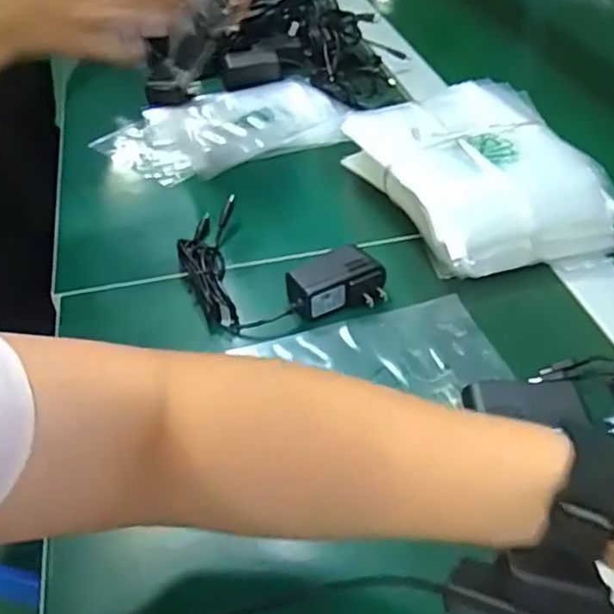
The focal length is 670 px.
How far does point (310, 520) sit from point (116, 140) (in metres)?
0.525

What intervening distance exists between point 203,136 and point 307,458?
491 millimetres

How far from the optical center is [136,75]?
0.767m

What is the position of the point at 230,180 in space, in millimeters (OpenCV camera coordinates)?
(-76, -127, 655)

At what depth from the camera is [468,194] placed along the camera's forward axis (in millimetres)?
558

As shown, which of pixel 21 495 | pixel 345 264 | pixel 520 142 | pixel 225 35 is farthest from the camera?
pixel 225 35

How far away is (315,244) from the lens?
589 mm

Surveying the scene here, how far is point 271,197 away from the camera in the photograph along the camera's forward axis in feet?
2.104

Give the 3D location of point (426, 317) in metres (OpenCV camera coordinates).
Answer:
(0.090, 0.006, 0.512)

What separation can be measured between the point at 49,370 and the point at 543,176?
435 mm

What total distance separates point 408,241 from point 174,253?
0.663 ft

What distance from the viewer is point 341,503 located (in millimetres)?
301

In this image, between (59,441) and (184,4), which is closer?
(59,441)

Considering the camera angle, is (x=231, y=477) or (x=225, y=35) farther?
(x=225, y=35)

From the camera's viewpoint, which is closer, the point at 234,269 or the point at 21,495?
the point at 21,495

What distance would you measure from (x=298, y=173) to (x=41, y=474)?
454 millimetres

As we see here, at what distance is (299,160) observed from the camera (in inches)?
26.86

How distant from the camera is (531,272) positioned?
0.547 metres

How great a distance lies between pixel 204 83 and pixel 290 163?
0.188 meters

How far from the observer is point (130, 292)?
54.8cm

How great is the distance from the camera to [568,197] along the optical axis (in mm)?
545

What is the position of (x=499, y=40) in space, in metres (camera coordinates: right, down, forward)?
(0.359, -0.501, 1.232)

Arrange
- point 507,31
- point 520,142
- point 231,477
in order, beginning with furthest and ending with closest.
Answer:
point 507,31, point 520,142, point 231,477
